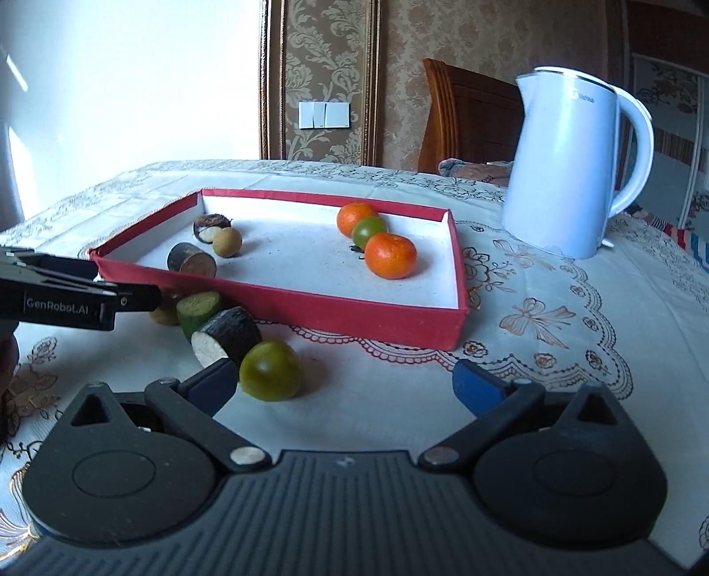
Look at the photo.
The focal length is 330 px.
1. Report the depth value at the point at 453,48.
109.2 cm
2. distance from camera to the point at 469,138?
117.7 cm
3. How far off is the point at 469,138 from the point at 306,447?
132.9 cm
